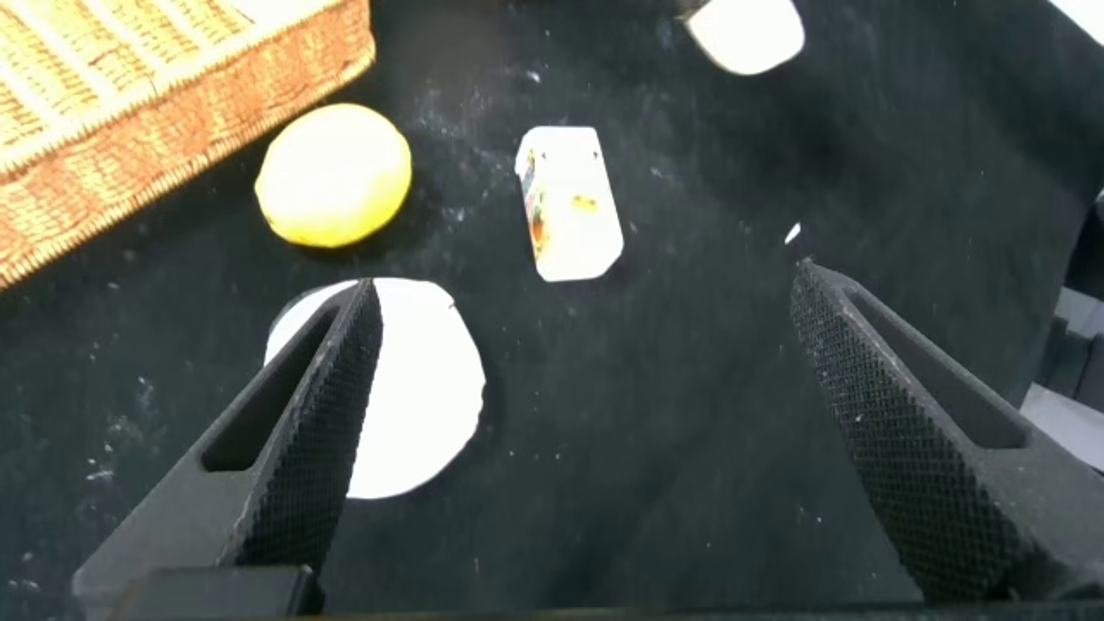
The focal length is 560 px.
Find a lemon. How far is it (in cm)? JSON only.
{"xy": [332, 187], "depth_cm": 26.8}
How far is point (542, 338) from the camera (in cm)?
31.7
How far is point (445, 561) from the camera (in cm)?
26.3
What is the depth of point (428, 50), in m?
0.369
